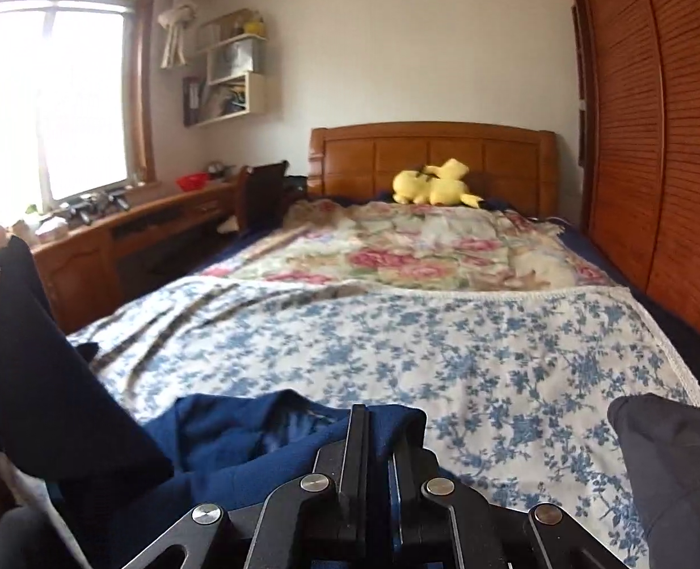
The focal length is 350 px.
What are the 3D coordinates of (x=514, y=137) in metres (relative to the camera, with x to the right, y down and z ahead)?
(0.894, -0.850, 1.681)

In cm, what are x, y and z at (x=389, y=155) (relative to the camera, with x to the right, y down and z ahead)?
(22.0, -75.1, 191.5)

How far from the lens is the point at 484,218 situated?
60.37 inches

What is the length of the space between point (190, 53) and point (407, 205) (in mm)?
1815

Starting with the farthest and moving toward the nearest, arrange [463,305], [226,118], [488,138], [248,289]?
1. [226,118]
2. [488,138]
3. [248,289]
4. [463,305]

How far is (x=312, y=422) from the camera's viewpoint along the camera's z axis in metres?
0.449

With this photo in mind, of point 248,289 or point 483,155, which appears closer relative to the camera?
point 248,289

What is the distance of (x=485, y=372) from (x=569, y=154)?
5.847 ft

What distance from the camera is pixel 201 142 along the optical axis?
222.7cm

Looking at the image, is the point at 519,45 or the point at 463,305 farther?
the point at 519,45

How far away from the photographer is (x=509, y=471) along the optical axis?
1.116 ft

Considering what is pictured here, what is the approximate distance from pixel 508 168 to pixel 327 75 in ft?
4.056

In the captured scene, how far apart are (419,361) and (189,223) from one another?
5.244 feet

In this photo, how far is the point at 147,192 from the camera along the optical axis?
5.937ft

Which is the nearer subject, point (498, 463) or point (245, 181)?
point (498, 463)

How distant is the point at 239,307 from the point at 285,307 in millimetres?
119

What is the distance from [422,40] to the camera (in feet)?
5.479

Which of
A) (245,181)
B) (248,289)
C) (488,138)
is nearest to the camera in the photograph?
(248,289)

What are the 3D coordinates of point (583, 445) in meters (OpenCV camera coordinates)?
(0.304, 0.203, 0.343)

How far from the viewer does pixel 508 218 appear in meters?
1.534

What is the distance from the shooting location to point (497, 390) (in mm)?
487

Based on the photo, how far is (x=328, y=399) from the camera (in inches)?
20.30

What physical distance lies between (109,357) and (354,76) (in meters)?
1.971
